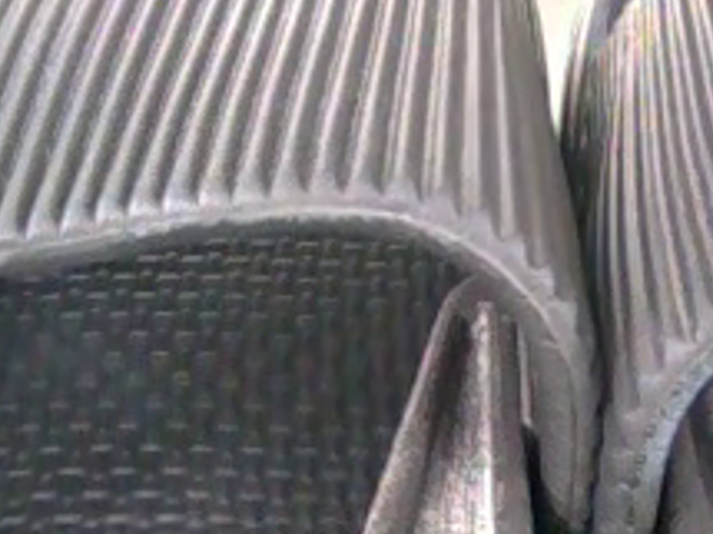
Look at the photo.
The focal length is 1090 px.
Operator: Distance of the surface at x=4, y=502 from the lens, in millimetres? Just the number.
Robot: 118
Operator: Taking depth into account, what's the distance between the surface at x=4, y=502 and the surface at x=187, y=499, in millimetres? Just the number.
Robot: 19
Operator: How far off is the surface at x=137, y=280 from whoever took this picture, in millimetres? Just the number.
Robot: 126
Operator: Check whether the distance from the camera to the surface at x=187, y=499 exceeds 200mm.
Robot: no
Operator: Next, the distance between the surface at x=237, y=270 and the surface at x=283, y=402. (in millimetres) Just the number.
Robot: 17
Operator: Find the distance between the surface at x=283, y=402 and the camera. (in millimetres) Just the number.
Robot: 120
